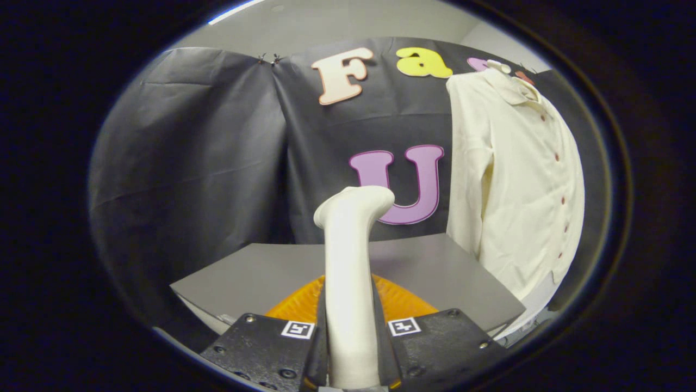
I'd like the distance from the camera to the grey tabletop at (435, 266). Roughly 0.24m.
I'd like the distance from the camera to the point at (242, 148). Roughly 0.47m.
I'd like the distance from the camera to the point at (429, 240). Roughly 0.34m.
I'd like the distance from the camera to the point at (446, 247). Roughly 0.29m.
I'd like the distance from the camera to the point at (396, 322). Roughly 0.06m.
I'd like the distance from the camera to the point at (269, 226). Roughly 0.52m.
